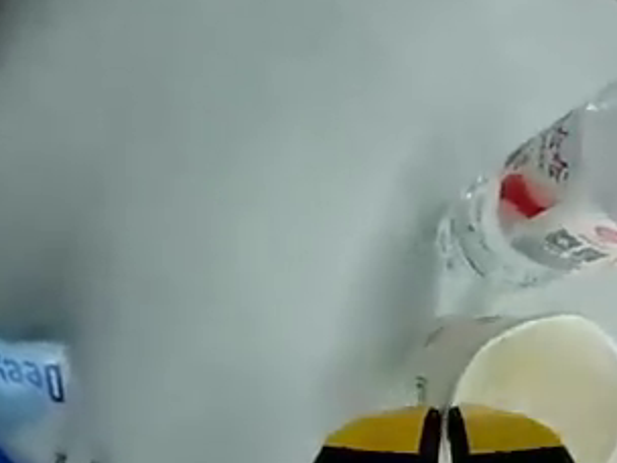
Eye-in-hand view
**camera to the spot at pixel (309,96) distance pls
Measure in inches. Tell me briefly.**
The range from the camera to the spot at pixel (309,96) is 9.3 inches.

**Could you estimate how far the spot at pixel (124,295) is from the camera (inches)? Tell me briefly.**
The distance between the lens and the spot at pixel (124,295) is 7.3 inches.

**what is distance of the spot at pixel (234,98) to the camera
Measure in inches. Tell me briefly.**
The distance between the lens and the spot at pixel (234,98) is 8.9 inches.

